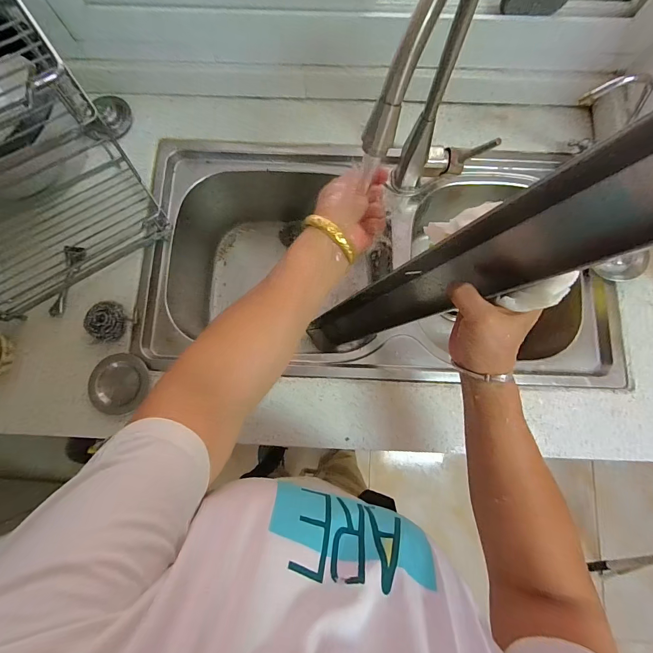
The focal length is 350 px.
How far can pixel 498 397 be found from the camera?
1.010ft

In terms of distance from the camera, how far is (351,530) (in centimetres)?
25.9

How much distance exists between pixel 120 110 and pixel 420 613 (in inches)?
30.55

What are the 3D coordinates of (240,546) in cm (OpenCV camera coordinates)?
(-5.4, 13.7, 21.7)

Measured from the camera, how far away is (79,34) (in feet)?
1.751

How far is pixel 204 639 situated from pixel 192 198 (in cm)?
62.1

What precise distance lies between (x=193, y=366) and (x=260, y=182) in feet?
1.819

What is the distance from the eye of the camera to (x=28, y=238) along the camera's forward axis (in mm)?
540

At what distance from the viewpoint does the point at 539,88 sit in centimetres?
57.0

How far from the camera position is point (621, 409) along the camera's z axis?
1.681 feet

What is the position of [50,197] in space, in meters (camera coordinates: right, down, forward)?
(-0.447, -0.209, 0.563)

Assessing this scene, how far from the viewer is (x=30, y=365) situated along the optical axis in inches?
20.87

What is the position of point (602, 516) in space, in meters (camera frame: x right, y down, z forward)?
(1.050, 0.724, 1.322)

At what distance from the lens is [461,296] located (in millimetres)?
302

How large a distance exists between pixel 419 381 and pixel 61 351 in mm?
542

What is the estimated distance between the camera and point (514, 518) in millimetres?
296

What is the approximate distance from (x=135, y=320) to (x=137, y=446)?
1.221 ft

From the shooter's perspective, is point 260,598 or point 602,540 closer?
point 260,598

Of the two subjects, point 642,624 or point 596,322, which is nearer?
point 596,322

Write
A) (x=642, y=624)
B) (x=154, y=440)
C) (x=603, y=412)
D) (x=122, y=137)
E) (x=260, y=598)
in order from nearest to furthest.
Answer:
(x=260, y=598) < (x=154, y=440) < (x=603, y=412) < (x=122, y=137) < (x=642, y=624)

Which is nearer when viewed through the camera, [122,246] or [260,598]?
[260,598]

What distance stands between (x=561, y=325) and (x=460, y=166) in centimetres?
31.9

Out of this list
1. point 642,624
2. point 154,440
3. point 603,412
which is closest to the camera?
point 154,440
